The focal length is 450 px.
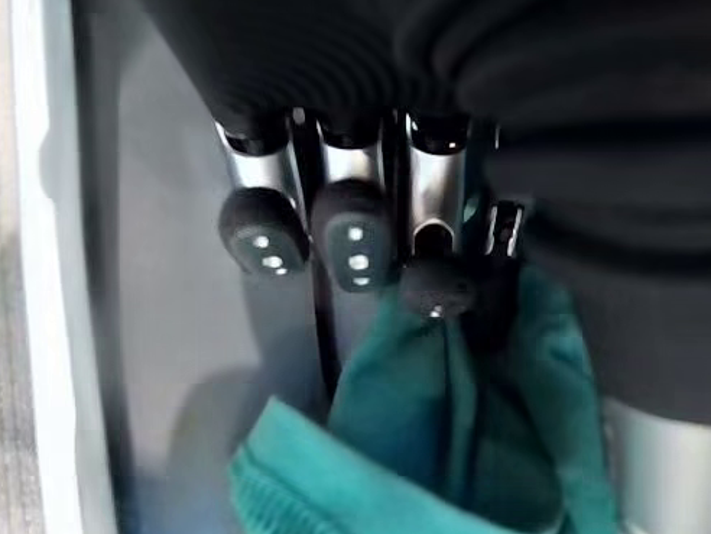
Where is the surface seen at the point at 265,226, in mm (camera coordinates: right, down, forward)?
(-22, -10, 116)

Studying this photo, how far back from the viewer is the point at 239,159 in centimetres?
11.7

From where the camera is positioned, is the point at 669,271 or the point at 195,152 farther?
the point at 195,152

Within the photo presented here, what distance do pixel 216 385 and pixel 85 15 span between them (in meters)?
0.10

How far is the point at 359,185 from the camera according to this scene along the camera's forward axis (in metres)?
0.11

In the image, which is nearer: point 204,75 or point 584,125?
point 584,125

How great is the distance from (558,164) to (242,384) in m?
0.09

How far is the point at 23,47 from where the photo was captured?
11.7 cm

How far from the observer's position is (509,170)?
0.224 feet

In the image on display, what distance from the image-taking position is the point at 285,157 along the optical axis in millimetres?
117

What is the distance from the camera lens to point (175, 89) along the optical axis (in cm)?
12.1

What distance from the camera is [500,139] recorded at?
0.07 metres

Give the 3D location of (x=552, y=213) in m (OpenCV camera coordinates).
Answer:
(0.030, -0.008, 0.066)

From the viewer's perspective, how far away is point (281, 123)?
11.3cm

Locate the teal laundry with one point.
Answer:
(427,501)

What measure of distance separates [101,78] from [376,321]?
0.09 meters
